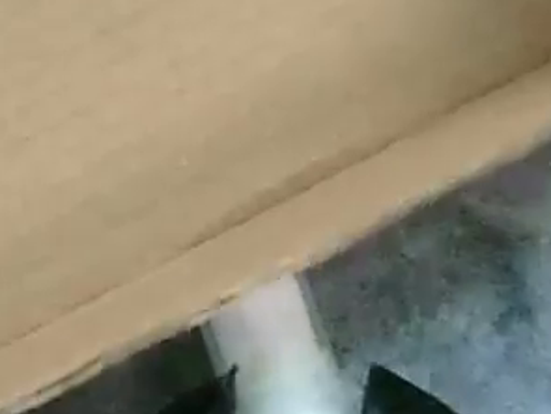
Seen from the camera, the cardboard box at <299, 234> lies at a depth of 0.100 m.
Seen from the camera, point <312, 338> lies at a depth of 0.126 m.
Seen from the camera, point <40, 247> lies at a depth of 0.127 m.
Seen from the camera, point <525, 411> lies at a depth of 0.133 m.
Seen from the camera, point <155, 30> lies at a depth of 0.125 m.
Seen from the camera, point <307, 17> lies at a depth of 0.126 m.
